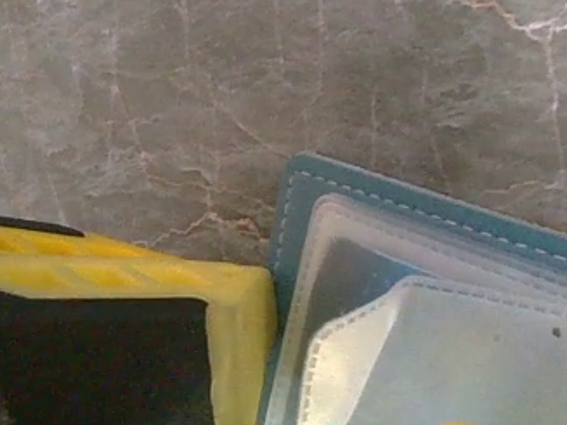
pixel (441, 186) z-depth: 12 centimeters
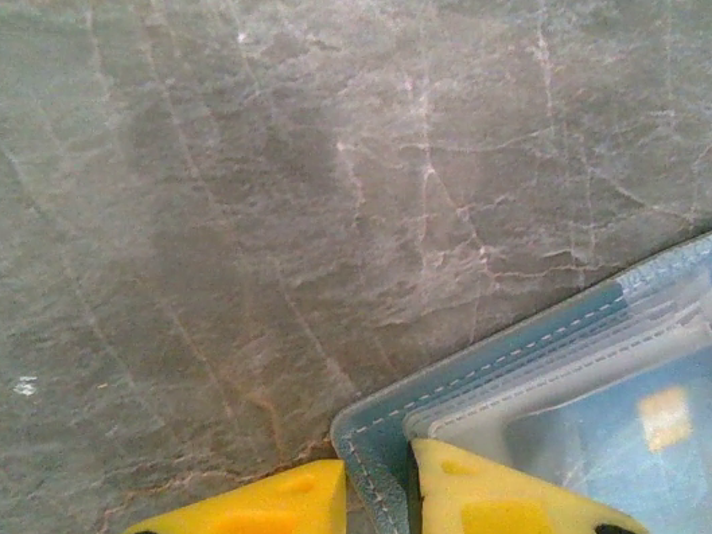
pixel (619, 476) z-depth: 10 centimeters
